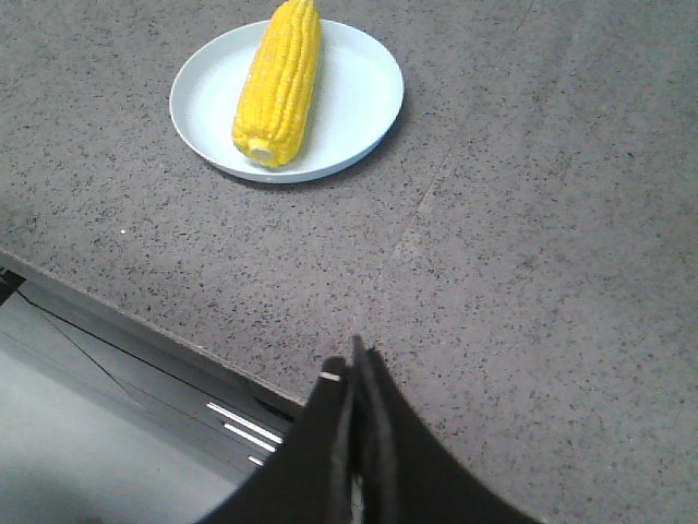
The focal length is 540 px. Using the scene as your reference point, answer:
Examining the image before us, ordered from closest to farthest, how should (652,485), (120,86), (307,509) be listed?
(307,509)
(652,485)
(120,86)

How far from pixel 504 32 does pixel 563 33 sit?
52 mm

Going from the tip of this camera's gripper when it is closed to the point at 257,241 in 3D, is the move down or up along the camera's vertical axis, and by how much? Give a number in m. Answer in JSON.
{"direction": "up", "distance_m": 0.037}

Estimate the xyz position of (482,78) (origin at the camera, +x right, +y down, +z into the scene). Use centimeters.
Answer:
(11.6, -14.5, 45.7)

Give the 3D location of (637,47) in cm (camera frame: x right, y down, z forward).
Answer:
(25.5, -17.6, 47.4)

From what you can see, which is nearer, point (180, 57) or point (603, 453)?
point (603, 453)

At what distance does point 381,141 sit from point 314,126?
5.4cm

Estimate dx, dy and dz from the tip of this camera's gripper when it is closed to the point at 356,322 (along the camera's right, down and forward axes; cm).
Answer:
(0.4, 1.4, 21.7)

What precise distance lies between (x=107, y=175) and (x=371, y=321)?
0.232 metres

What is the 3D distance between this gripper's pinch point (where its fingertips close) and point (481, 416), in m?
0.206

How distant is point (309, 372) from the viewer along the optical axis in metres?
0.316

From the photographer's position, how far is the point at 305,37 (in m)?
0.421

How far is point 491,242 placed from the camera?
364mm

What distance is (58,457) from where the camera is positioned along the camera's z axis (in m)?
1.051

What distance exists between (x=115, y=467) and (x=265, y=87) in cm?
92.7

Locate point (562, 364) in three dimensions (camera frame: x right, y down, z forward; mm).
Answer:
(126, 67, 315)

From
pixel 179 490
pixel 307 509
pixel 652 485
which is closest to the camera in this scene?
pixel 307 509

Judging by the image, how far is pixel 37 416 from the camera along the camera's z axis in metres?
1.096

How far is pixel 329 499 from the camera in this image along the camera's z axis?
0.065 metres

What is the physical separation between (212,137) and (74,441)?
90.6 centimetres

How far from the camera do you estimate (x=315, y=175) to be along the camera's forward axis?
384 millimetres

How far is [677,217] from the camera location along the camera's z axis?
37.1cm

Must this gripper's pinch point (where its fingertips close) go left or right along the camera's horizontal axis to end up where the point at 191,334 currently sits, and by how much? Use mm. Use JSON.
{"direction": "left", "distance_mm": 98}

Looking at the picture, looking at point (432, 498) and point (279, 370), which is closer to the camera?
point (432, 498)

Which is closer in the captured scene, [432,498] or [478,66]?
[432,498]

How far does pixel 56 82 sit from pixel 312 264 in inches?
11.63

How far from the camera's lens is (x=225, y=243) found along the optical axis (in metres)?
0.369
